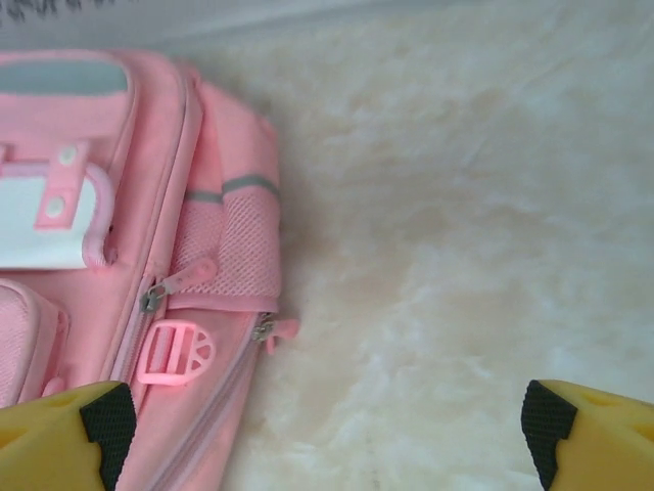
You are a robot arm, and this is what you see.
1. What distance separates the backpack near (x=112, y=206) from the camera?
0.232 metres
2. Could you check if pixel (x=197, y=48) is closer to the camera than 0.2 metres? Reply YES or NO.
NO
3. Distance of pixel (x=191, y=271) relative to the backpack near (x=112, y=206)?
0.060 metres
4. Kindly provide the distance between pixel (x=252, y=192) and pixel (x=203, y=48).
0.224 metres
5. how far away is pixel (x=191, y=271) from the camera in this shot
0.231 metres
6. How far away from the viewer does pixel (x=203, y=48) sit?
0.395 metres
7. Say how far pixel (x=271, y=268) is from pixel (x=186, y=15).
0.308 metres
